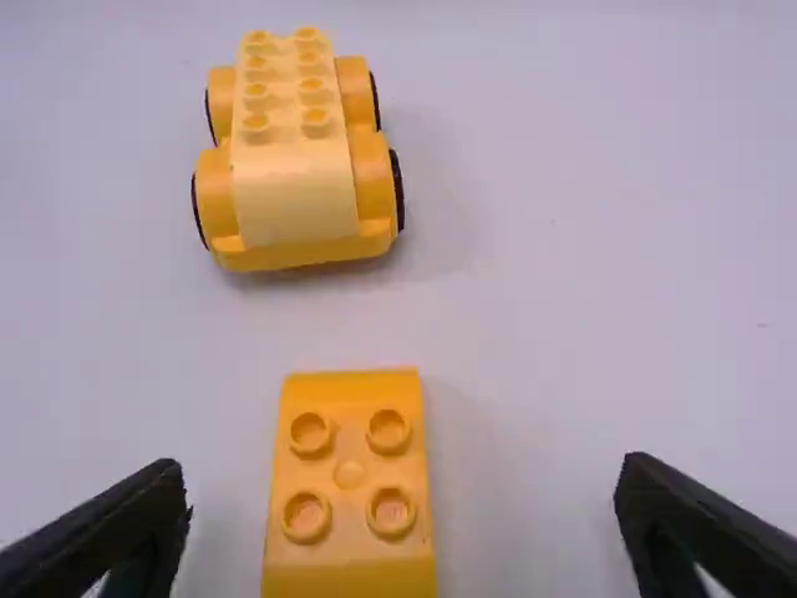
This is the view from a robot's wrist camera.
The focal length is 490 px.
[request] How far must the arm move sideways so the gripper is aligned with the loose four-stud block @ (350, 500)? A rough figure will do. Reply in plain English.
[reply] Roughly 1 centimetre to the left for the loose four-stud block @ (350, 500).
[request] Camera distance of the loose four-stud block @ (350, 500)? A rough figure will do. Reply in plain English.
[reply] It's about 9 centimetres away.
